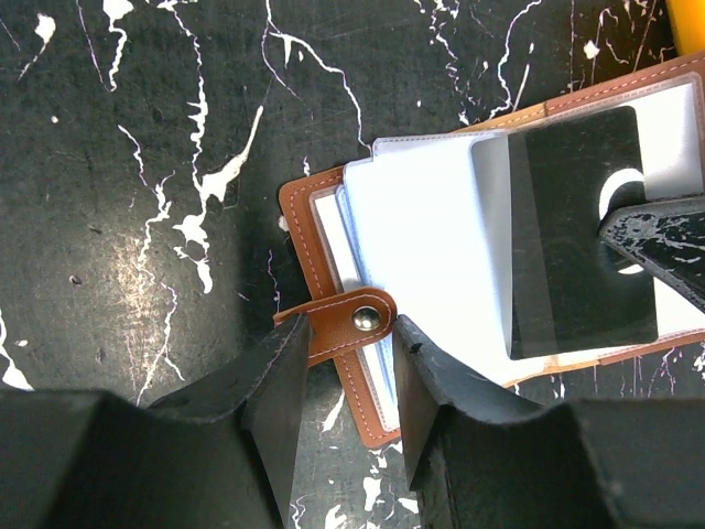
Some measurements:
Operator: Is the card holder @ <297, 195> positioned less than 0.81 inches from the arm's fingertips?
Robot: nope
